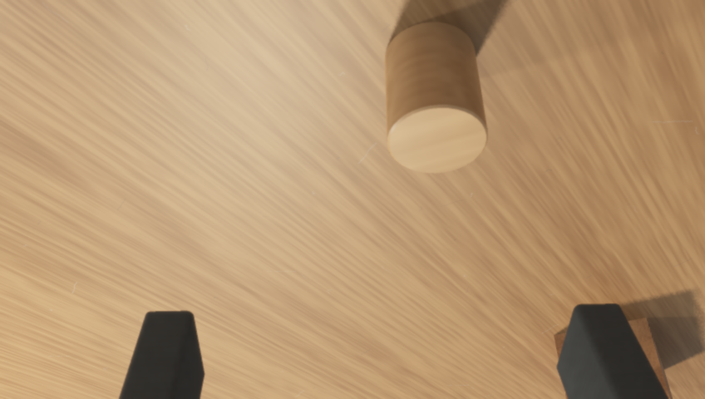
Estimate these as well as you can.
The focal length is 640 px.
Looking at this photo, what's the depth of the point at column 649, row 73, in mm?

~181 mm

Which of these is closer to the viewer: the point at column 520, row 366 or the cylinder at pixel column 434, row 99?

The cylinder at pixel column 434, row 99

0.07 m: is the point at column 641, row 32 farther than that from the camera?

Yes

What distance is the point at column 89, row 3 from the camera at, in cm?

~16.4 cm

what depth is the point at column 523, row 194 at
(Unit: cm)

~22.6 cm

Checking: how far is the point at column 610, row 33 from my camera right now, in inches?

~6.7 in

